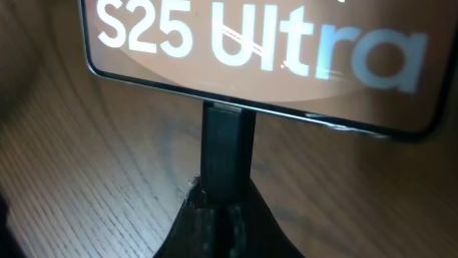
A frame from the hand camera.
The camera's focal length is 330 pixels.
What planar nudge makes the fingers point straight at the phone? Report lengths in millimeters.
right by 13 mm, up by 59 mm
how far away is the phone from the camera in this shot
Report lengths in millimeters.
57 mm
